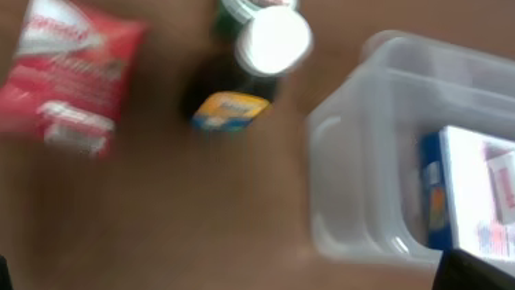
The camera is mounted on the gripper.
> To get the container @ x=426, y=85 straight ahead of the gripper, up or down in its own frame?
In the gripper's own frame, the vertical direction toward the container @ x=426, y=85 is down.
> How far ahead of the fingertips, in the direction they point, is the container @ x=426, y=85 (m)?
Approximately 0.215 meters.
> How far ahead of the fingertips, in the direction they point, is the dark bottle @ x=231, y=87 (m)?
Approximately 0.162 meters.
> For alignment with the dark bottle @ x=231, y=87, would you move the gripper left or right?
I'm going with right.
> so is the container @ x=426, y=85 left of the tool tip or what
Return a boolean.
False
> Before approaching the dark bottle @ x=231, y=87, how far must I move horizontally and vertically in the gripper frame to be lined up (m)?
Move the gripper 0.011 meters to the right and 0.023 meters down.
